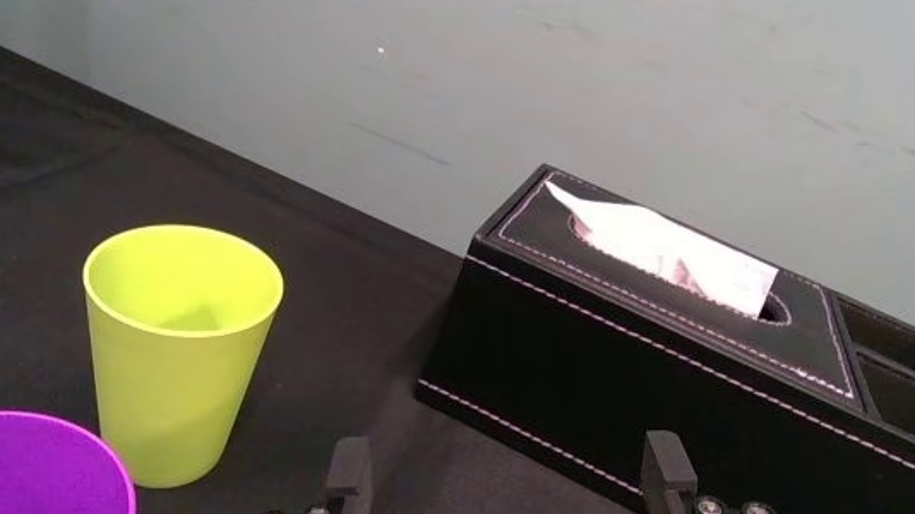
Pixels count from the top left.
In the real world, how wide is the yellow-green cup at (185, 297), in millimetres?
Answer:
55
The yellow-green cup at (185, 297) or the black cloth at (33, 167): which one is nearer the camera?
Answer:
yellow-green cup
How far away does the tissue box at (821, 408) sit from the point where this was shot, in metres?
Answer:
0.264
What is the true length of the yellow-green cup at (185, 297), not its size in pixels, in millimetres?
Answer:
94
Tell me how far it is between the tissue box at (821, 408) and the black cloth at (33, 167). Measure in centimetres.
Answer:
43.8
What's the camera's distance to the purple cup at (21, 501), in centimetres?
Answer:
17.0
